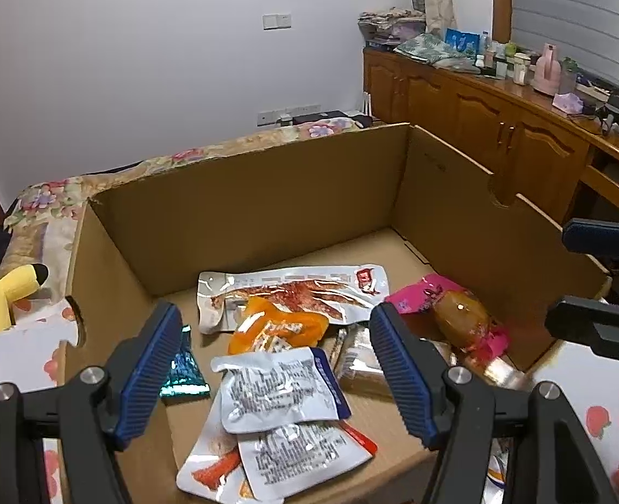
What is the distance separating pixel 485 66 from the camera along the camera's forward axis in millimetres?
1331

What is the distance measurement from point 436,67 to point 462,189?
149.7cm

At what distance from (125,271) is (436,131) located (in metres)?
1.706

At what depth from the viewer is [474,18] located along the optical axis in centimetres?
138.7

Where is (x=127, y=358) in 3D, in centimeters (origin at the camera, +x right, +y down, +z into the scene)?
(-4.9, 3.1, 7.9)

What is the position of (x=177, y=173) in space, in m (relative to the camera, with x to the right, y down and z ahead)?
(-0.101, -0.059, 0.236)

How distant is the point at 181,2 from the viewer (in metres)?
1.290

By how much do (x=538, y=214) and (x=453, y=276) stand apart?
0.110m

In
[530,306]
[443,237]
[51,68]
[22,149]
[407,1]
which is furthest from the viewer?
[407,1]

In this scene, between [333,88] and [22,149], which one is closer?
[22,149]

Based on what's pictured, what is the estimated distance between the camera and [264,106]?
189.7cm

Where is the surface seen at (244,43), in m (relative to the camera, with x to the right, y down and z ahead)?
(-0.348, -1.165, 1.590)

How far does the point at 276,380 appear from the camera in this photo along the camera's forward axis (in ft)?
0.667

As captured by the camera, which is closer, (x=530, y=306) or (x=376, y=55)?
(x=530, y=306)

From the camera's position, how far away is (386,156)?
31.1 cm

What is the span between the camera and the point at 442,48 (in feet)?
4.839

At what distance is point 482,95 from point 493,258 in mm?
1336

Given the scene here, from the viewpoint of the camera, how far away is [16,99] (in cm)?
115.3

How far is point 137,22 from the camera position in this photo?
49.40 inches

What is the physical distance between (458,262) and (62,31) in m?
1.959

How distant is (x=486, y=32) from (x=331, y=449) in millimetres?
2010

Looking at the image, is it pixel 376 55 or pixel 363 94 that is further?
pixel 363 94

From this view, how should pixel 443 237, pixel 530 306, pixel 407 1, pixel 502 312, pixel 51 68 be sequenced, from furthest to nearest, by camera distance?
pixel 407 1 → pixel 51 68 → pixel 443 237 → pixel 502 312 → pixel 530 306
